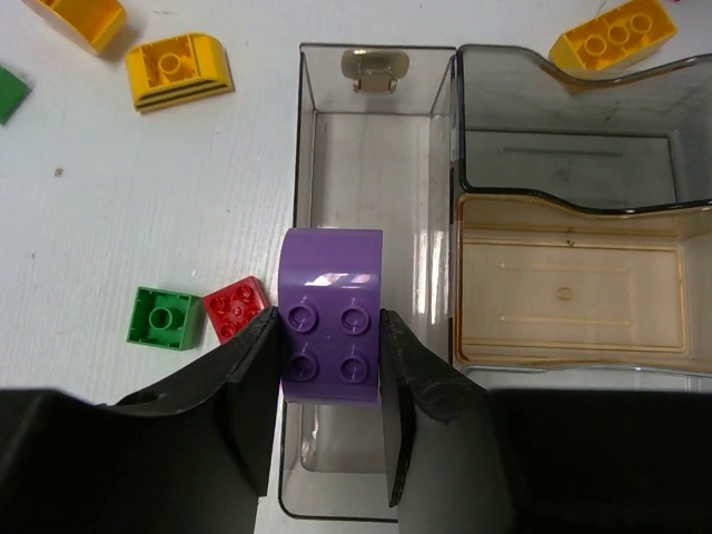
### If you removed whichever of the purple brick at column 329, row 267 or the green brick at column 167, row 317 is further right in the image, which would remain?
The green brick

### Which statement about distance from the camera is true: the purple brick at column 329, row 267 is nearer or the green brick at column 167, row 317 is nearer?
The purple brick is nearer

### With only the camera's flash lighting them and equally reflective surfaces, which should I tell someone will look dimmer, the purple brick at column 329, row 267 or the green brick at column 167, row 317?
The green brick

